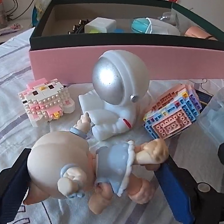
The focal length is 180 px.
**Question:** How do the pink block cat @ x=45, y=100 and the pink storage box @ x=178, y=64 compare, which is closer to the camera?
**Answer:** Should be the pink block cat.

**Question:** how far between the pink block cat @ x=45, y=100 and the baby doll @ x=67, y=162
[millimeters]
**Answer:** Looks like 77 millimeters.

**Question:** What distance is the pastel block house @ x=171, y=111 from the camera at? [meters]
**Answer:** Somewhere near 0.121 meters.

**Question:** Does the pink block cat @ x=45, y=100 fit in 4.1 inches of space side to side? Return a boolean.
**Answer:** true

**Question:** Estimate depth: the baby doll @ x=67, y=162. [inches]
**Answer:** About 3.3 inches from the camera.

